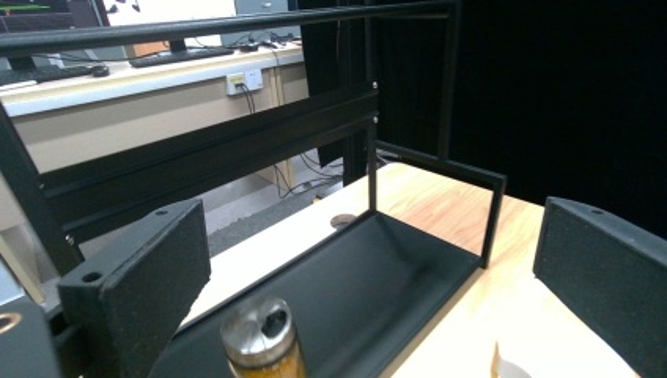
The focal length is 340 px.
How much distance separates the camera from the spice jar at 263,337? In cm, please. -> 24.1
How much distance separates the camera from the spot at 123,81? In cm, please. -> 130.2
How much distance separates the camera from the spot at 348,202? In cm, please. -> 65.6
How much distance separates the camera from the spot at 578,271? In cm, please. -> 8.1
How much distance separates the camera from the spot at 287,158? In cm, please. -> 39.5
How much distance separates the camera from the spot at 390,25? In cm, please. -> 125.4
